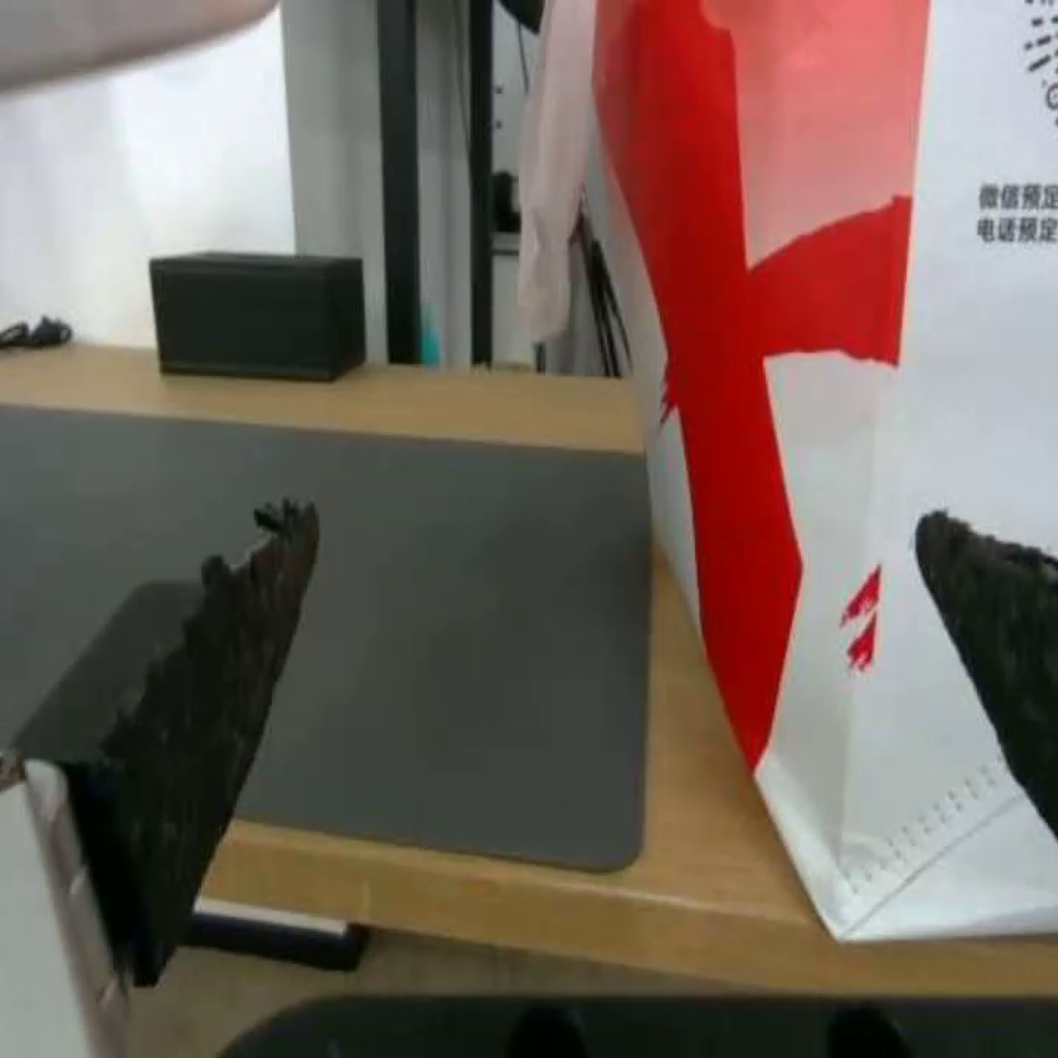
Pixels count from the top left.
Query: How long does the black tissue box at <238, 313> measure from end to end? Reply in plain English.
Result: Taking its longest dimension, the black tissue box at <238, 313> measures about 22.8 centimeters.
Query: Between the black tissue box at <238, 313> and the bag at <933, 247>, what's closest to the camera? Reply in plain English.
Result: Between the black tissue box at <238, 313> and the bag at <933, 247>, the one more in the foreground is the bag.
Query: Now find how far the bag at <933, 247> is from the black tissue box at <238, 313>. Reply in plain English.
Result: The direct distance between the black tissue box at <238, 313> and the bag at <933, 247> works out to 76.4 centimeters.
